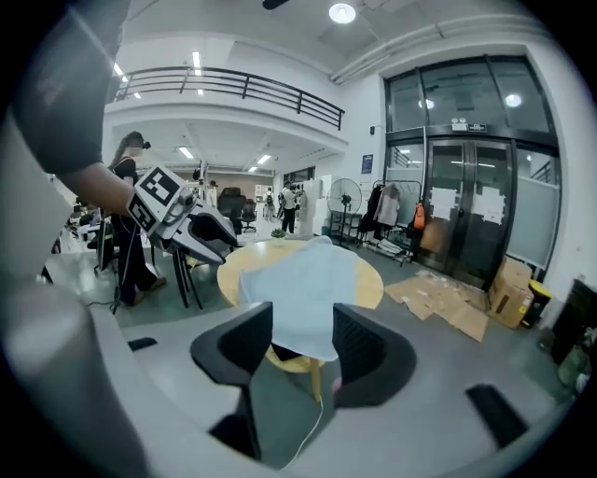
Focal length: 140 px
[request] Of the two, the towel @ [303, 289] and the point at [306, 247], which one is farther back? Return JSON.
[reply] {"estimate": "point at [306, 247]"}
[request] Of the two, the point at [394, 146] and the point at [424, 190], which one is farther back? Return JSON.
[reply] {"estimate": "point at [394, 146]"}
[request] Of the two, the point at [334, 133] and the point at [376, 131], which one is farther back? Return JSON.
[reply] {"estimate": "point at [334, 133]"}
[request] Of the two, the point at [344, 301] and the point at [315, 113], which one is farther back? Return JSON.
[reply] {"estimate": "point at [315, 113]"}
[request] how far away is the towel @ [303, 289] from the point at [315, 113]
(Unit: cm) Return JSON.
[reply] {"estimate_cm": 415}
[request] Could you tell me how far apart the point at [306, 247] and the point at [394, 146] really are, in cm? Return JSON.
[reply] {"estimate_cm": 346}
